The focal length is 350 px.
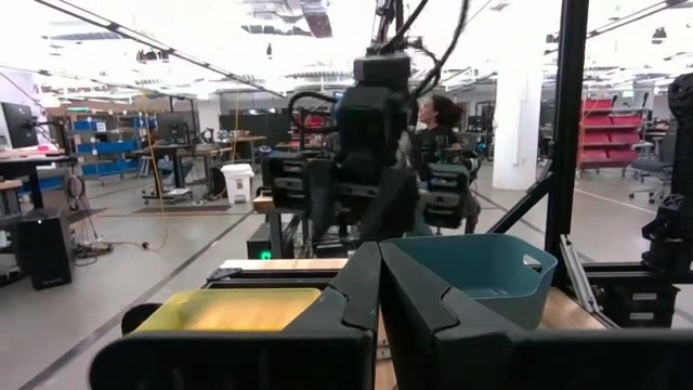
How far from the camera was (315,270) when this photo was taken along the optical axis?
0.819 m

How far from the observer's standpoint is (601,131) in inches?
220.18

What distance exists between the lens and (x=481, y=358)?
44mm

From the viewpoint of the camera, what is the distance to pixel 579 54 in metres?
0.643

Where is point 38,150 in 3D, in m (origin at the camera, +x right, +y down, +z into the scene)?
(-3.085, -0.474, 3.449)

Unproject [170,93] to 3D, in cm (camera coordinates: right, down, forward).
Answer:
(-268.1, -156.5, 524.5)

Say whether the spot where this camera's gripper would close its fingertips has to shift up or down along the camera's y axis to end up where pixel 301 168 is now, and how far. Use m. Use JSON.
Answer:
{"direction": "up", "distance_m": 0.047}

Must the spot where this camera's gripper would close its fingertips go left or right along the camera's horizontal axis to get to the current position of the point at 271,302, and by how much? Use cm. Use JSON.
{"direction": "left", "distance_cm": 15.2}

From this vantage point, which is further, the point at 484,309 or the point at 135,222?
the point at 135,222

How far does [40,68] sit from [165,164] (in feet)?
6.256

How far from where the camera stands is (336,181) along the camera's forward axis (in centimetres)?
32.2

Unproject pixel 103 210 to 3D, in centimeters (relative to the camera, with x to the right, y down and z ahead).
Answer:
(-349.2, 18.5, 494.7)

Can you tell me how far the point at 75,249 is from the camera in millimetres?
3400

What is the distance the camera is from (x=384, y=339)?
0.562m

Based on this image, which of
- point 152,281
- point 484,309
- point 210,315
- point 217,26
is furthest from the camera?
point 217,26

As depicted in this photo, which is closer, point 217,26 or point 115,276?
point 115,276

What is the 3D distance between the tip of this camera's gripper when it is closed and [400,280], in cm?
3.1

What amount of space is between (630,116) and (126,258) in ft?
23.172

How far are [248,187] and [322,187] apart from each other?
201.61 inches

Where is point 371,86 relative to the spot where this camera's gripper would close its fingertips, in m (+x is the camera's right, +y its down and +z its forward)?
(0.013, -0.129, 0.235)

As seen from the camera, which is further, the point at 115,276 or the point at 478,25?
the point at 478,25

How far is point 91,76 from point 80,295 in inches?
142.73

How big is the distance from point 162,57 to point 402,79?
576.4cm

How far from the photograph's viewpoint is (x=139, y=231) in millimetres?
4104

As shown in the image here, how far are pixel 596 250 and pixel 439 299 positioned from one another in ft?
11.764

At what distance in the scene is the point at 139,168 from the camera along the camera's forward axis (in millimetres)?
5780

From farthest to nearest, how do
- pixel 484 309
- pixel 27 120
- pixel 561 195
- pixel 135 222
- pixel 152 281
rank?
pixel 135 222 → pixel 27 120 → pixel 152 281 → pixel 561 195 → pixel 484 309
